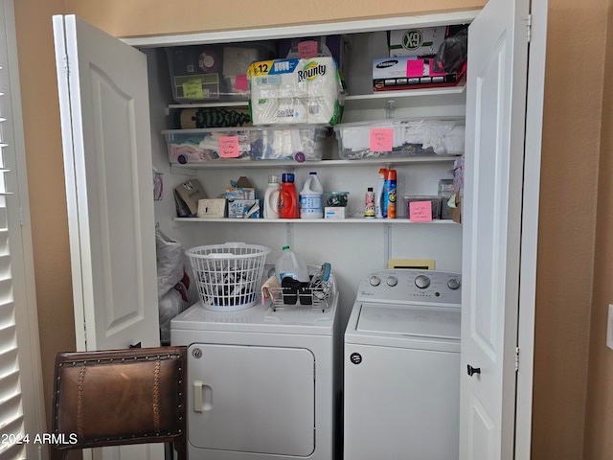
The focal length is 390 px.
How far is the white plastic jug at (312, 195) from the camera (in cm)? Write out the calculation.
Endpoints: (311, 171), (311, 219)
True span ≈ 26.1 cm
Apparent span = 219 − 171 = 48 px
Distance = focal length × true span / apparent span = 390 × 26.1 / 48 = 212.1 cm
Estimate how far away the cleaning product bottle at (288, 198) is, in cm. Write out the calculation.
Endpoints: (287, 172), (289, 218)
True span ≈ 25.9 cm
Apparent span = √((289 − 287)² + (218 − 172)²) = 46 px
Distance = focal length × true span / apparent span = 390 × 25.9 / 46 = 219.6 cm
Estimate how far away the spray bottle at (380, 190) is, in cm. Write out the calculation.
Endpoints: (382, 167), (379, 218)
True span ≈ 27.4 cm
Apparent span = √((382 − 379)² + (218 − 167)²) = 51 px
Distance = focal length × true span / apparent span = 390 × 27.4 / 51 = 209.5 cm
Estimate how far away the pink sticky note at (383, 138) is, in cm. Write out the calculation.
Endpoints: (381, 127), (381, 152)
True span ≈ 12.2 cm
Apparent span = 152 − 127 = 25 px
Distance = focal length × true span / apparent span = 390 × 12.2 / 25 = 190.3 cm
